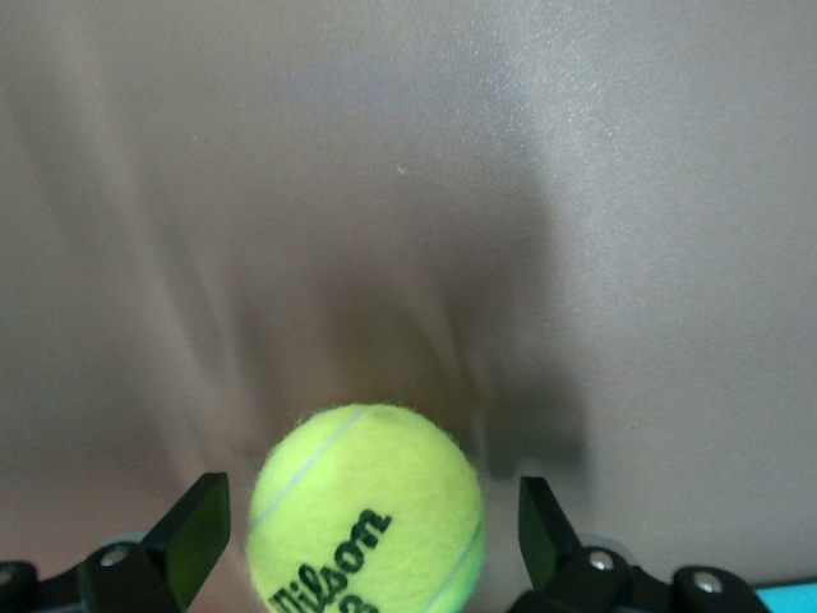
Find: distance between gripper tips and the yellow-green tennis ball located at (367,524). 0.041 m
